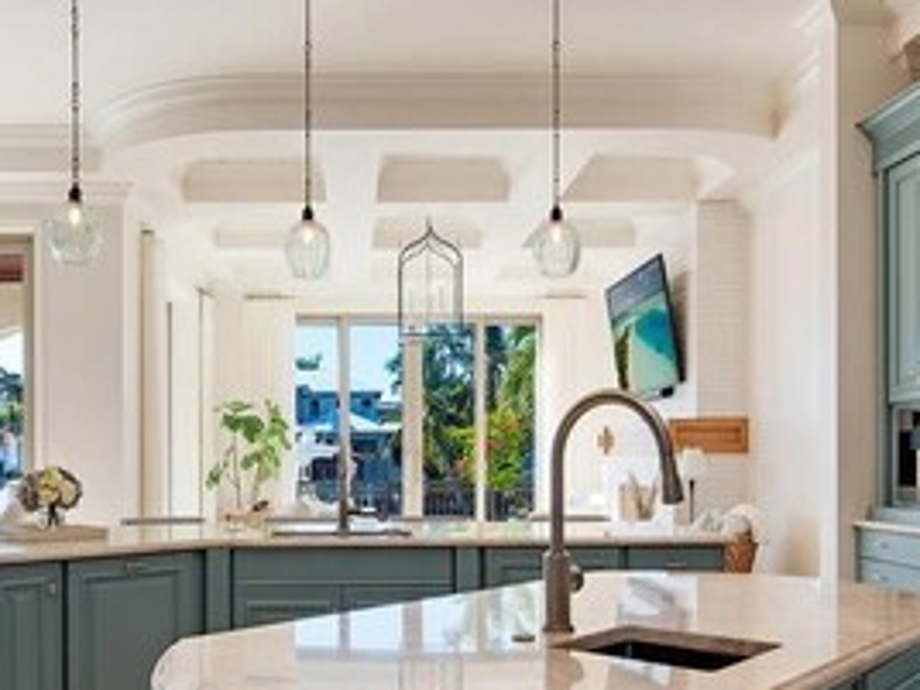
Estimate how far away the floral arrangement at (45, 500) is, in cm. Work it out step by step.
Edges: (15, 496), (82, 496)
True span ≈ 26.6 cm
Span in the image = 82 - 15 = 67 px
Focal length ≈ 1040 px
Depth = focal length * true span / span in the image = 1040 * 26.6 / 67 = 412.9 cm
